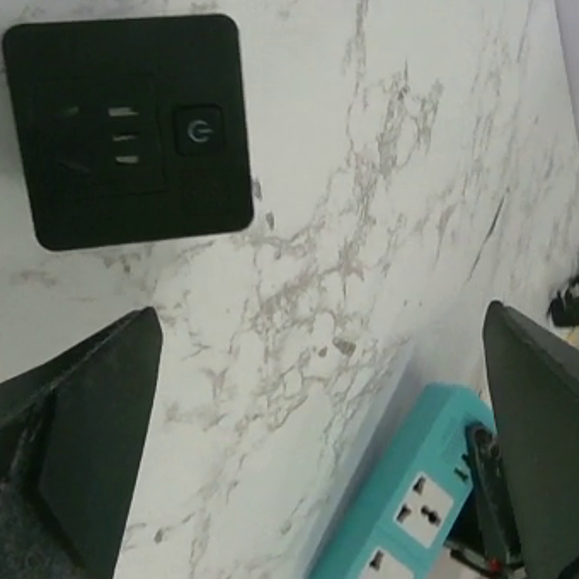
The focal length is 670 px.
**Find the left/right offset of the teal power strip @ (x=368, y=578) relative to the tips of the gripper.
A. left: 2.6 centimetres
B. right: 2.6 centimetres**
B

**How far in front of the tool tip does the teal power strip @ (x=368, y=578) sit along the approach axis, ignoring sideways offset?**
1.2 centimetres.

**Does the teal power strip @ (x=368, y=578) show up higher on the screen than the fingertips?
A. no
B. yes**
A

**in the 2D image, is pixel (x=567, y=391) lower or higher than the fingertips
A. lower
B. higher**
A

